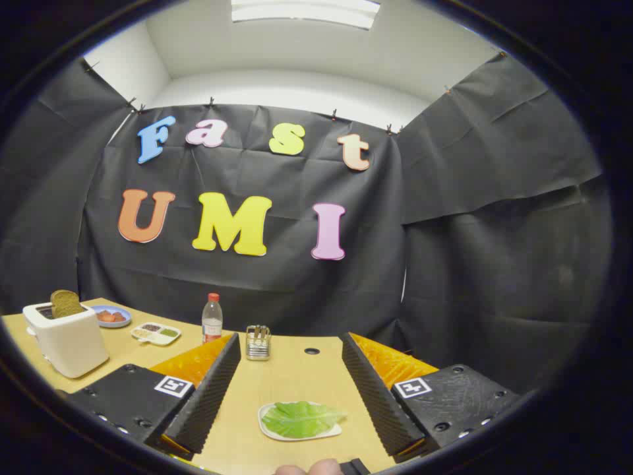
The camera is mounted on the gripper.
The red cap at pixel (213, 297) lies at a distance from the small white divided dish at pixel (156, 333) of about 30.2cm.
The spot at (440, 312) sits 73.2cm from the camera.
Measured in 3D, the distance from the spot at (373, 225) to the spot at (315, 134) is 68.5cm.
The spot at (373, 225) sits 108.0cm from the camera.
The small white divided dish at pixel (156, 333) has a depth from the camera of 49.1cm.
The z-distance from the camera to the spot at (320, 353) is 61.1cm.
